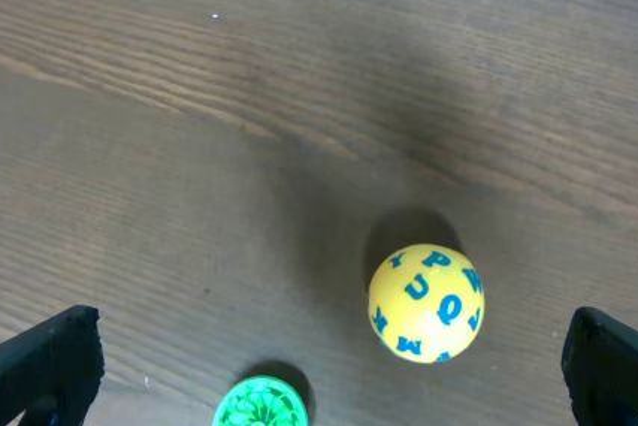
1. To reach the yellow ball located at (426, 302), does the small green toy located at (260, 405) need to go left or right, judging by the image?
right
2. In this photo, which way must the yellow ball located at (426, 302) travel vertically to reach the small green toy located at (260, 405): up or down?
down
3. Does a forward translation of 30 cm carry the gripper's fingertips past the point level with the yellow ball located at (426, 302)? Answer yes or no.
yes
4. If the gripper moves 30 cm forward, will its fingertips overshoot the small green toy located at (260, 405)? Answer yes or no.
yes
